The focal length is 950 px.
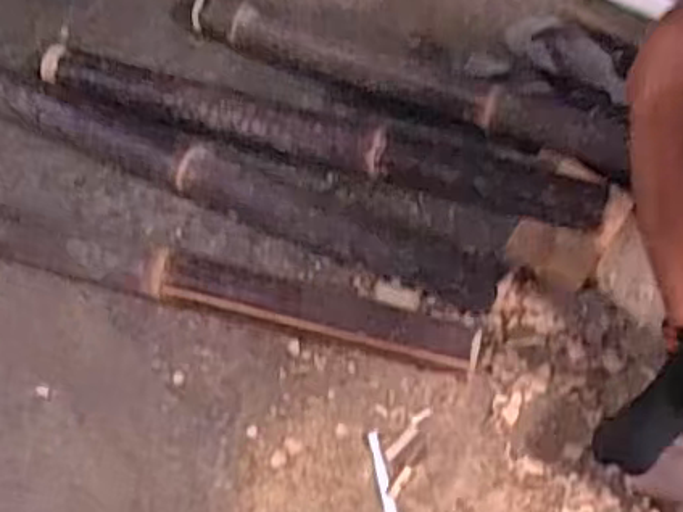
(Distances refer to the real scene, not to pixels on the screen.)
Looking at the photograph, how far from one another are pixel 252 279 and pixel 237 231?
0.506ft

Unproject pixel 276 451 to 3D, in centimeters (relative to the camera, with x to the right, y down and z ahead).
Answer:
(-7.5, 22.6, 109.1)

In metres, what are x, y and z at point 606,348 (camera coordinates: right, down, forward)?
(0.332, 0.116, 1.182)

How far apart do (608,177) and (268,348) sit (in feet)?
1.569

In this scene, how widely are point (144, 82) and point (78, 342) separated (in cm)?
36.4

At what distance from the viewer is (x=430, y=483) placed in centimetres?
108.1

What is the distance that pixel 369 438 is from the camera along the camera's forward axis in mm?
1106

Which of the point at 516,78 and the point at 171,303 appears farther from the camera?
the point at 516,78

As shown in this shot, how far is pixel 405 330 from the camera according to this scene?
3.586 ft

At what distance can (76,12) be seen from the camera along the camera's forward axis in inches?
55.98

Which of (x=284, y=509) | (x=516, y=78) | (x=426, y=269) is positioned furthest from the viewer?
(x=516, y=78)

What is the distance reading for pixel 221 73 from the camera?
1397 millimetres

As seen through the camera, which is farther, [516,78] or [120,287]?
[516,78]

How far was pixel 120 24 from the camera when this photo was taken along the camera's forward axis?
4.595ft

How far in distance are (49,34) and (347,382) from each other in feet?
2.260

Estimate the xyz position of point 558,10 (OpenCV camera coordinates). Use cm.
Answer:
(32.5, -36.8, 141.5)

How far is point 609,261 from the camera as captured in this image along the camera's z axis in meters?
1.222

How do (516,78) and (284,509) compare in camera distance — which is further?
(516,78)

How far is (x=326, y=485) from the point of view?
1.074 metres

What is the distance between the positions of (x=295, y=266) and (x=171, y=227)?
6.74 inches

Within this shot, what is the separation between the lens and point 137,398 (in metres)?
1.121

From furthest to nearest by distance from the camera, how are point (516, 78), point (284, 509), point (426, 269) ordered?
point (516, 78)
point (426, 269)
point (284, 509)

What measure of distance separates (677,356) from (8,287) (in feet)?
2.622
